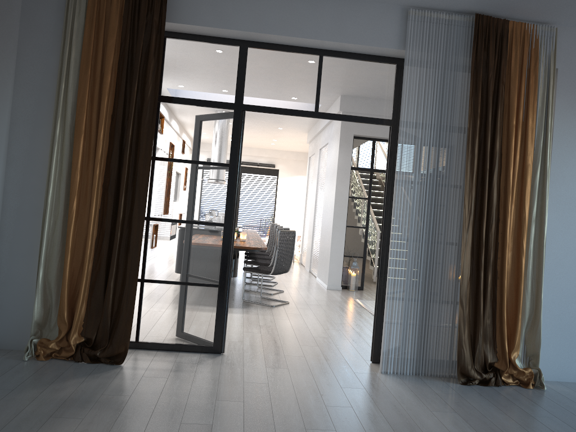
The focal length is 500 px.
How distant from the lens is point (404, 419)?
318cm

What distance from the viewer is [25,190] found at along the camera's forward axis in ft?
12.9

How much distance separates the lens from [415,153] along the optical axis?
4158mm

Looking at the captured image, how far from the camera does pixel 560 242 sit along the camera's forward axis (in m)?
4.32

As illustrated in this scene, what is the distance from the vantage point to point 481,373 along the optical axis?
13.2 ft

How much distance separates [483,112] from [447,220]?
0.95m

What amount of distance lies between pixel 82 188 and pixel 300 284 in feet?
18.2

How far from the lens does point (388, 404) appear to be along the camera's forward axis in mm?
3412

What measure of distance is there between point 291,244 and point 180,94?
10.5 feet

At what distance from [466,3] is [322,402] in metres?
3.29

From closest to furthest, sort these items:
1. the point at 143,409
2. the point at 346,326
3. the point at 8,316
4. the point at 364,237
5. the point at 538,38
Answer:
the point at 143,409
the point at 8,316
the point at 538,38
the point at 346,326
the point at 364,237

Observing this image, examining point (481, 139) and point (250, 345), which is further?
point (250, 345)

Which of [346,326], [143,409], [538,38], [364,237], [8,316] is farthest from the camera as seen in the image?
[364,237]

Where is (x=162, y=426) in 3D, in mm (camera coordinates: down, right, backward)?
(1249, -704, -2790)

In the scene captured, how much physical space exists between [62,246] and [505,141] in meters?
3.71

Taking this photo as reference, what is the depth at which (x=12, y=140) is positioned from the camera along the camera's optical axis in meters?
3.92

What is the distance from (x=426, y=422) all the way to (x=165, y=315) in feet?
7.33

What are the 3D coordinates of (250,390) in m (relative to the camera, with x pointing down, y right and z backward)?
(1.30, -0.26, -3.46)

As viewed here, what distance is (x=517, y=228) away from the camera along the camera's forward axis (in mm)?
4185

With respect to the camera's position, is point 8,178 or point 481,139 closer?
point 8,178

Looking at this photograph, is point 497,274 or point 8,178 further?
point 497,274

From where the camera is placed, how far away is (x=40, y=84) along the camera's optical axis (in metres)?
3.94

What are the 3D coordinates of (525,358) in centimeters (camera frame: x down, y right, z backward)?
(131, 200, -421)
